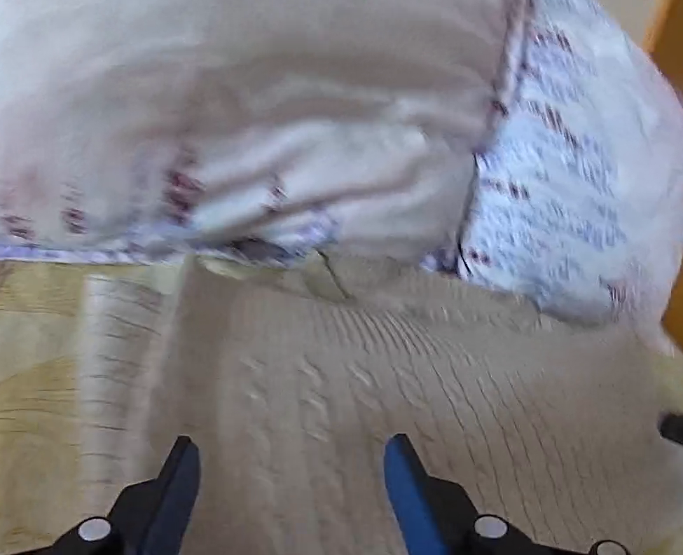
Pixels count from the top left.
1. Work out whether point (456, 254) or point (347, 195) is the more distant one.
Point (456, 254) is the more distant one.
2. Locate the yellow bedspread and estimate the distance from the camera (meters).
(16, 361), 0.165 m
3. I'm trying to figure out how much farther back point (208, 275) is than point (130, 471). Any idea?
I'd say 0.114 m.
